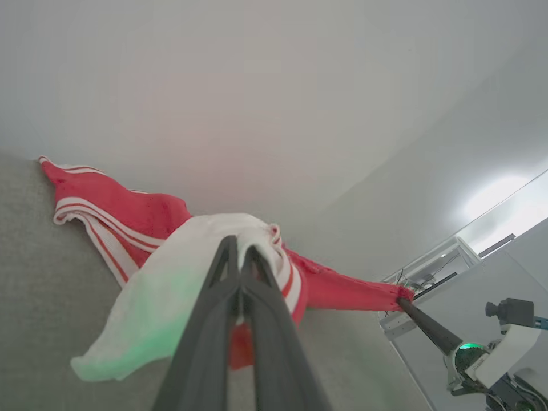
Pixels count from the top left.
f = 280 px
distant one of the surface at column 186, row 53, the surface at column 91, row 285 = the surface at column 186, row 53
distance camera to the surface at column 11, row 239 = 16 cm
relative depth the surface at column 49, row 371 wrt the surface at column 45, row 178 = -9 cm
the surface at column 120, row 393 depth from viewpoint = 15 cm
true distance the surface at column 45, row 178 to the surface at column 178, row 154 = 20 cm
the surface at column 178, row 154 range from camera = 41 cm
